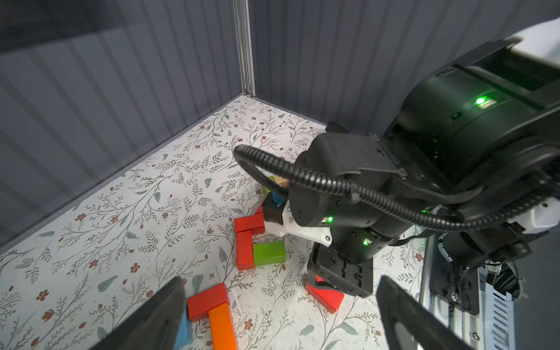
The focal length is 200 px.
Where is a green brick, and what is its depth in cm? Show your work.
Location: (269, 253)
Endpoints: (253, 255), (285, 251)
Size in pixels = sqrt((285 - 253)^2 + (255 - 251)^2) = 32 px
Real size: about 5.9 cm
Depth = focal length * real size / size in pixels = 200 * 5.9 / 32 = 36.9 cm
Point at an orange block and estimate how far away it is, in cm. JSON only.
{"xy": [224, 331], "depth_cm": 28.7}
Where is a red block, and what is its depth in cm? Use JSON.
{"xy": [201, 303], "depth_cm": 30.9}
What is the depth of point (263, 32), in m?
0.676
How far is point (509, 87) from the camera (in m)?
0.115
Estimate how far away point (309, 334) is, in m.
0.310
